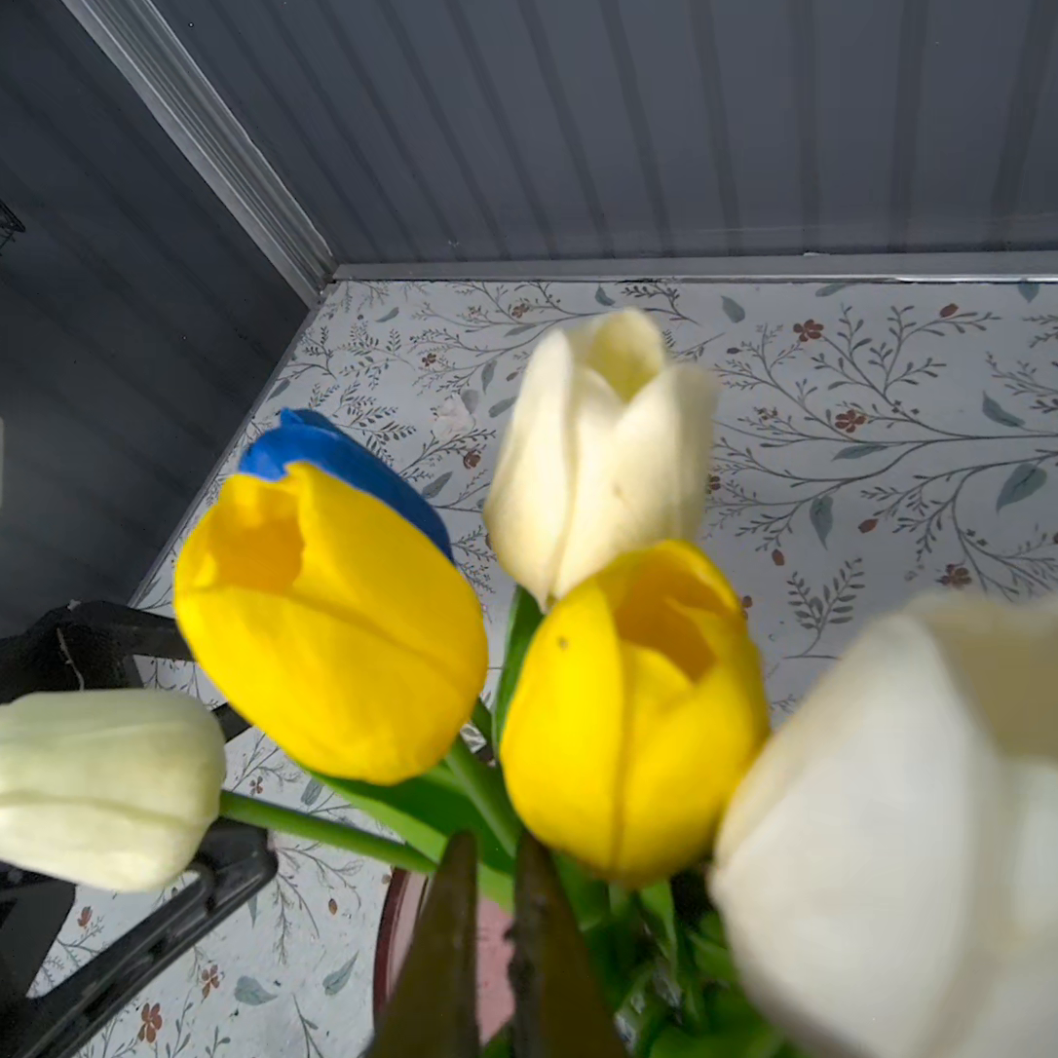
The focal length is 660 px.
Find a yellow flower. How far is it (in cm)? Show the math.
Location: (331, 621)
Opposite edges: (192, 533), (467, 716)
Size in the image = √((467 - 192)² + (716 - 533)²) = 330 px
Real size ≈ 4.2 cm
Depth = focal length · real size / size in the image = 660 · 4.2 / 330 = 8.4 cm
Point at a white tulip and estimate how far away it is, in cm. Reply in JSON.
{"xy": [78, 783], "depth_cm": 11.0}
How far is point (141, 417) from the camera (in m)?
0.65
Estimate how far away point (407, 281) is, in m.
0.68
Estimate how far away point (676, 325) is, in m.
0.49
